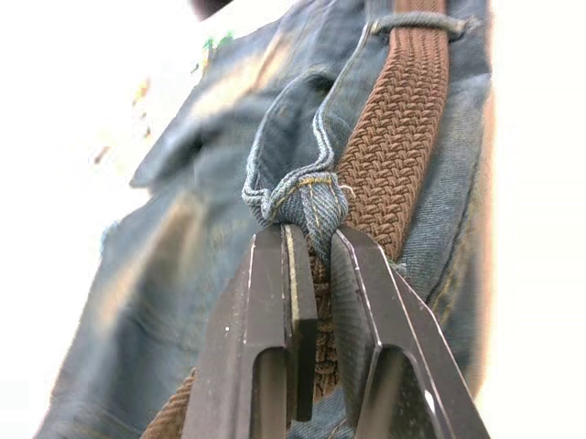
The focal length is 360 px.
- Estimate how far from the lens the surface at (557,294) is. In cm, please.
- Relative to the camera, the surface at (557,294) sits at a depth of 12.5 centimeters.
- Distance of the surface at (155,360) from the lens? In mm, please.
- Measured from the camera, the surface at (155,360) is 235 millimeters away.
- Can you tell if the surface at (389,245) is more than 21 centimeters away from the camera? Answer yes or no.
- No.
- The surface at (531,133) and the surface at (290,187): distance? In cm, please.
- A string stretched from the surface at (531,133) to the surface at (290,187) would measure 14.1 centimeters.
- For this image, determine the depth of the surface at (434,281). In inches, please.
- The distance between the lens and the surface at (434,281) is 4.6 inches.
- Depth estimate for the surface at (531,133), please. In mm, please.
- The surface at (531,133) has a depth from the camera of 167 millimeters.
